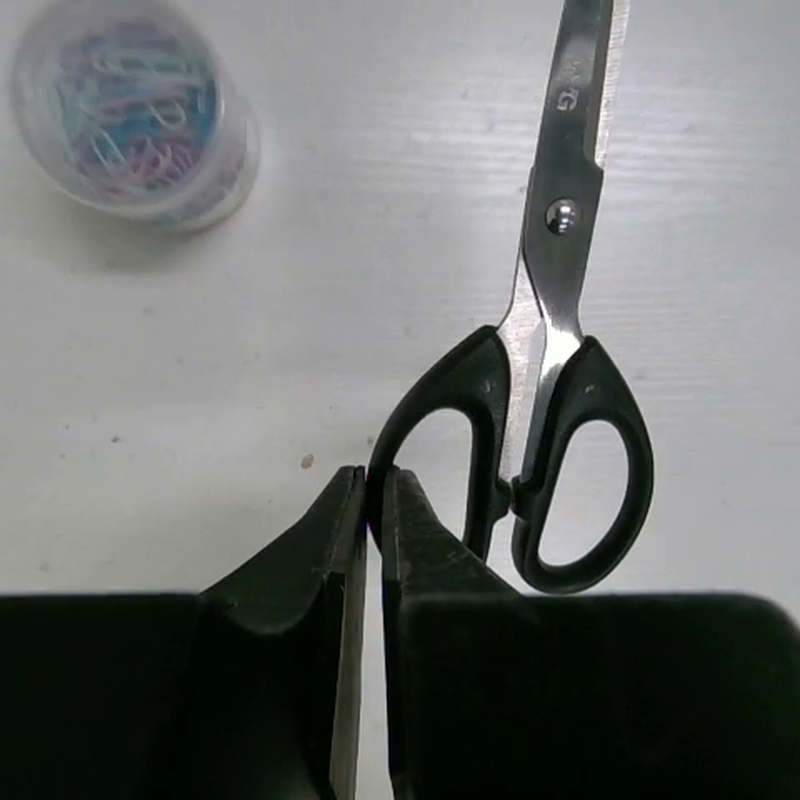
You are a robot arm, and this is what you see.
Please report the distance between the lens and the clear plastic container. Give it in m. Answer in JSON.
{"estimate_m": 0.183}

